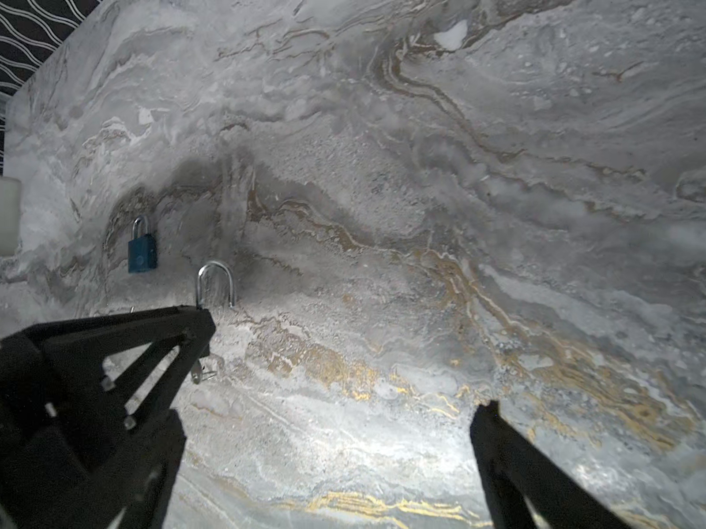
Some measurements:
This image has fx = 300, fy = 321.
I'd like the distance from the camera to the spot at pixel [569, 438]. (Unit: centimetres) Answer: Around 17.2 centimetres.
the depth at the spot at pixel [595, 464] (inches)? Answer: It's about 6.6 inches away.
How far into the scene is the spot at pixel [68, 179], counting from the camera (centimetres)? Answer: It's 41.3 centimetres away.
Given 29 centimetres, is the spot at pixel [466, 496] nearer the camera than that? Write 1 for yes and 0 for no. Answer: 1
